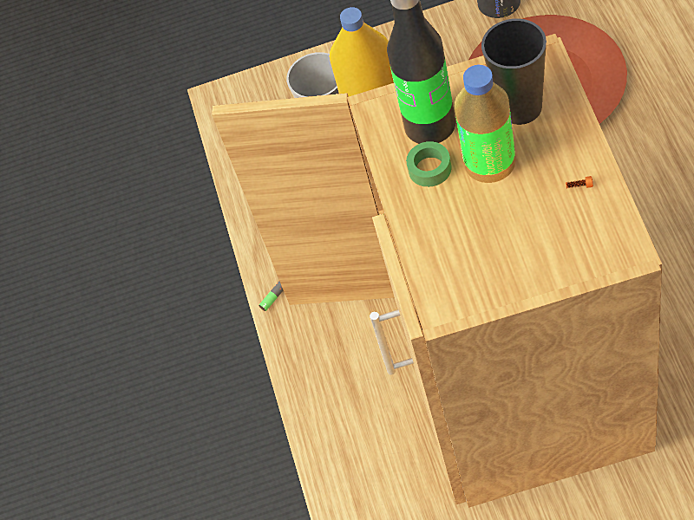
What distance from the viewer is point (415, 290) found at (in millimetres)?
1519

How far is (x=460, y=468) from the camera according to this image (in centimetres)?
176.5

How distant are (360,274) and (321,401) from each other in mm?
188

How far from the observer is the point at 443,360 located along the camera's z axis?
1.53 m

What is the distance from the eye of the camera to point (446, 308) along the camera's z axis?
1.50m

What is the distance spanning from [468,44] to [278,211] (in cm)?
58.0

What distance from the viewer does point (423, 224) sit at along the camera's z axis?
156.2 centimetres

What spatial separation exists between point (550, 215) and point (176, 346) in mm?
1719

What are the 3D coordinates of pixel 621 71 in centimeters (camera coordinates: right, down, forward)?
(42.3, -29.1, 218.5)

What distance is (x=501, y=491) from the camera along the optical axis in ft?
6.09

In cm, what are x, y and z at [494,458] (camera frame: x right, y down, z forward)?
(18.4, 24.7, 176.5)

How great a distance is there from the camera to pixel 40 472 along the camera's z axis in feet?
9.93

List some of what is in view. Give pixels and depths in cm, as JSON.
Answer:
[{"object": "cup", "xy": [513, 51], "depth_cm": 158.3}]

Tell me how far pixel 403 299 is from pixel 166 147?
6.586ft

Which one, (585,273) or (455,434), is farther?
(455,434)

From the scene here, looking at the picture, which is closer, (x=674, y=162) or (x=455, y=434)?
(x=455, y=434)

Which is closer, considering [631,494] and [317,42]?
[631,494]

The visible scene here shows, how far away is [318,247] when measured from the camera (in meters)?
1.95
